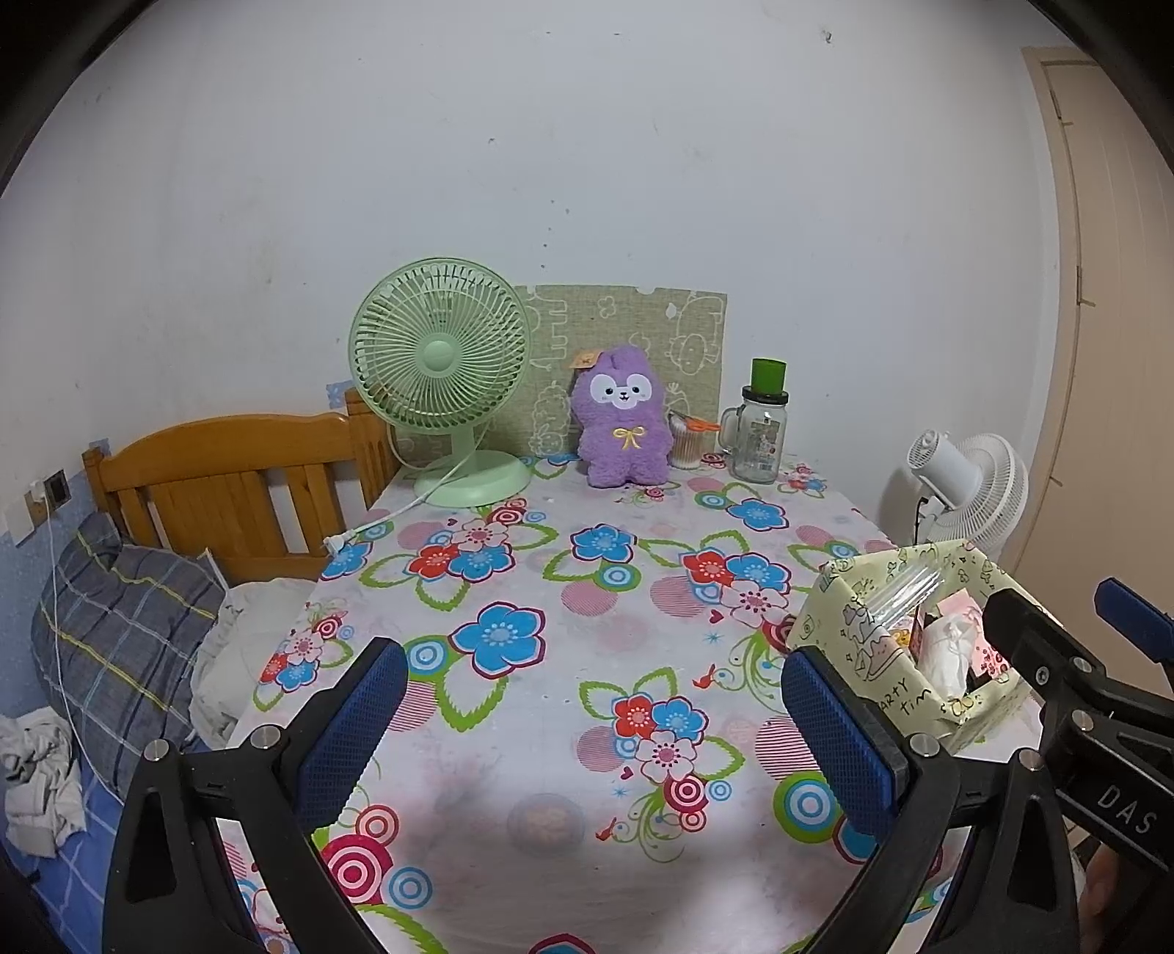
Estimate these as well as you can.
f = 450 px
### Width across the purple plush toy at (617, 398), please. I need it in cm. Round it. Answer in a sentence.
It measures about 12cm.

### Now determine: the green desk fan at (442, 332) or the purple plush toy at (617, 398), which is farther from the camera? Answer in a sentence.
The purple plush toy is more distant.

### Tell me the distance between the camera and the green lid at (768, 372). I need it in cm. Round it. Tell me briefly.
Approximately 60cm.

